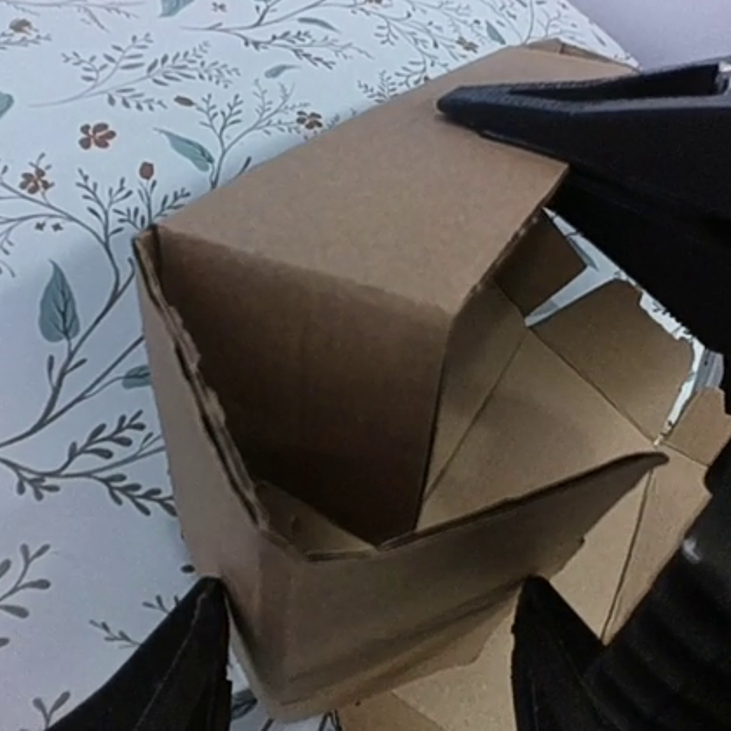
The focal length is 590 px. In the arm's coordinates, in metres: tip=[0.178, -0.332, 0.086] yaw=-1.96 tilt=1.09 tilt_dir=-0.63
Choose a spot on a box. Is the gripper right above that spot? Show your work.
Box: at (389, 450)
Where the gripper would land: (373, 611)
Gap right in the image ≈ -0.012 m, after correcting for the viewing angle (in raw pixels, the point is right of the landing spot)
Gap up in the image ≈ 0.017 m
Image right, in the arm's axes = (cos(yaw), sin(yaw)) = (cos(-1.96), sin(-1.96)) = (-0.379, -0.925)
Image up, in the arm's axes = (-sin(yaw), cos(yaw)) = (0.925, -0.379)
Move = gap right * image right + gap up * image up = -0.012 * (-0.379, -0.925) + 0.017 * (0.925, -0.379) = (0.020, 0.005) m
New position = tip + move = (0.178, -0.332) + (0.020, 0.005) = (0.198, -0.327) m
Distance to move = sqrt(0.020^2 + 0.005^2) = 0.021 m
Lined up (within 0.02 m)? 0.021 >= 0.02, so no
